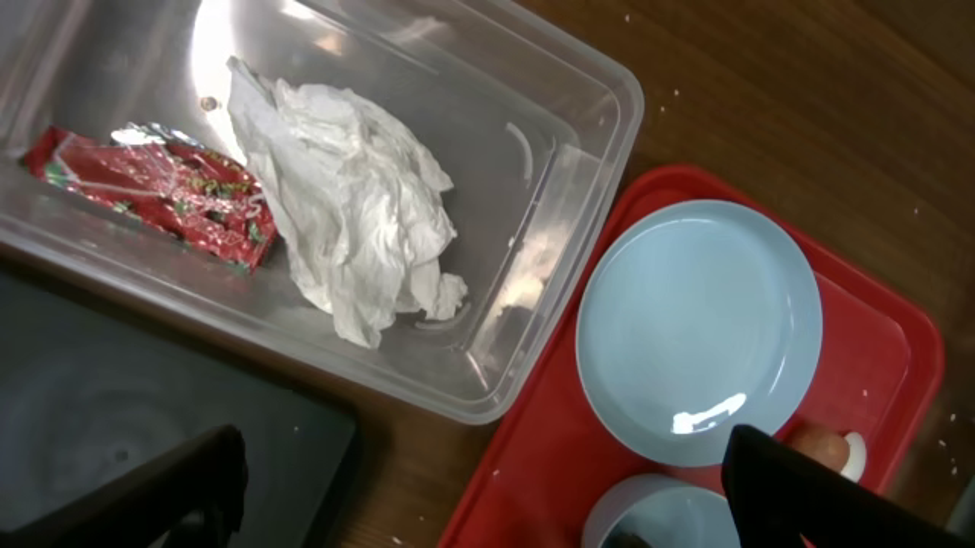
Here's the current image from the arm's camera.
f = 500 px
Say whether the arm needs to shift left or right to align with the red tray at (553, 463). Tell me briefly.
right
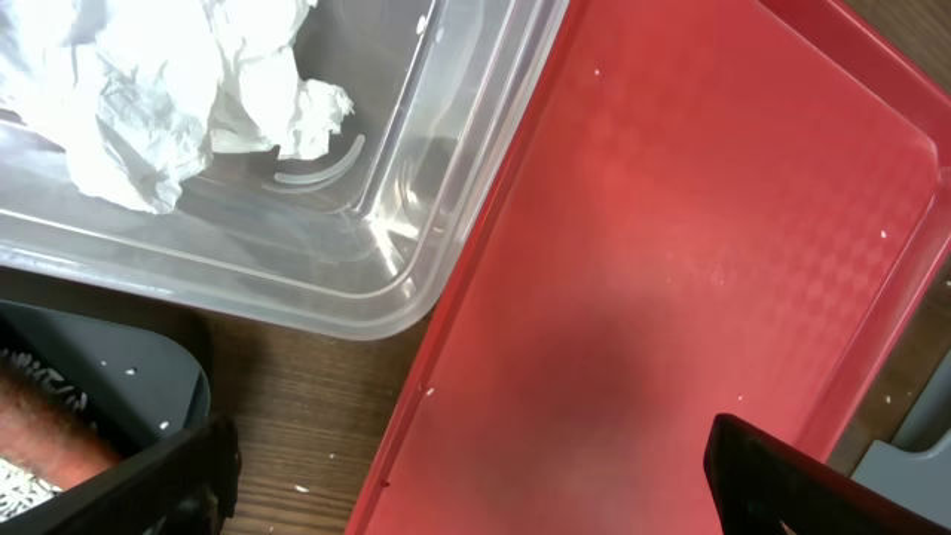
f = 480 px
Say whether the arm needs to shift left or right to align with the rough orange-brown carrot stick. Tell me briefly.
left
